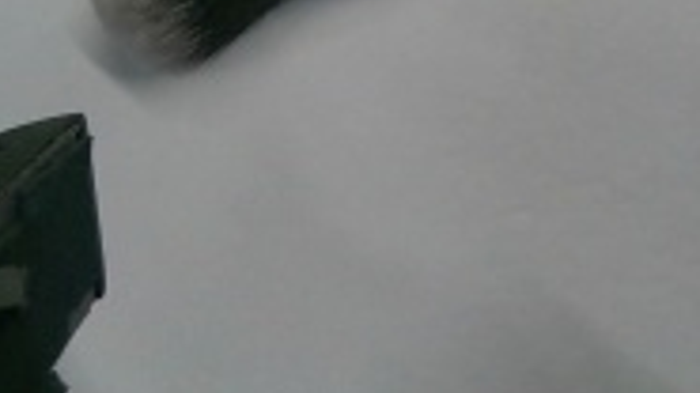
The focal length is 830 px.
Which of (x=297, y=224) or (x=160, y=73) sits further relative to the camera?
(x=160, y=73)

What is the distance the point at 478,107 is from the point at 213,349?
6.9 cm

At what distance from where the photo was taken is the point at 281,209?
6.32 inches

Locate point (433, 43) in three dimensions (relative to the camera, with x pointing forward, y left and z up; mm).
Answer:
(176, -18, 33)

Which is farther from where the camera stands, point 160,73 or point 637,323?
point 160,73

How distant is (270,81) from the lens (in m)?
0.176

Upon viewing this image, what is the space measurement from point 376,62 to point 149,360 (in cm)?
7.5

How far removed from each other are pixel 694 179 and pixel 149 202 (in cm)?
10.5

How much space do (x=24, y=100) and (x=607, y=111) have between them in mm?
124

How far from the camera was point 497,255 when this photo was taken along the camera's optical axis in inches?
5.92

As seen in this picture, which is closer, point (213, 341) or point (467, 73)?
point (213, 341)

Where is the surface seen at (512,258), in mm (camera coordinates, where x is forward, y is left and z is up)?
(150, -30, -11)

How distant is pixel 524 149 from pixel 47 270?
10.3 cm

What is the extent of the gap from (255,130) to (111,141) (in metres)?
0.030

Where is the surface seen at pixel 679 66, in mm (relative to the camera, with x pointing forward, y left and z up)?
(166, -69, 27)

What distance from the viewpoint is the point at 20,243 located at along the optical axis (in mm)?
76

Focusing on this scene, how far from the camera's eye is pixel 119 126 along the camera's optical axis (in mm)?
175

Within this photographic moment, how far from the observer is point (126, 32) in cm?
16.9

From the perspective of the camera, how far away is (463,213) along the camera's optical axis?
15.5cm

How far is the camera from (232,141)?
169mm

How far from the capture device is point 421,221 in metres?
0.156
